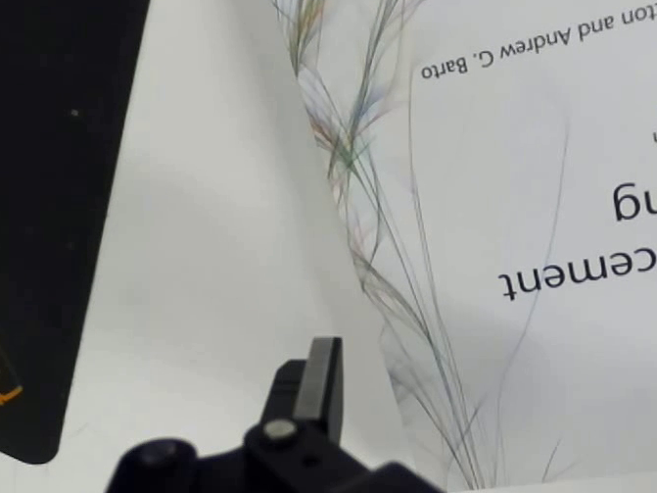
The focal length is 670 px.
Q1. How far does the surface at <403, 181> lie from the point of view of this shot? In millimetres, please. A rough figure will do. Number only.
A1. 226

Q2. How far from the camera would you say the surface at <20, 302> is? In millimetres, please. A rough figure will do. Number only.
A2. 337

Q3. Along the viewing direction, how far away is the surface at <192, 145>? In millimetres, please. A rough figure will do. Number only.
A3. 287

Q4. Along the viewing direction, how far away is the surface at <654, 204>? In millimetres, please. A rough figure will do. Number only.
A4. 206

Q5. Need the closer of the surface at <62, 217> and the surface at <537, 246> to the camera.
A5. surface at <537, 246>

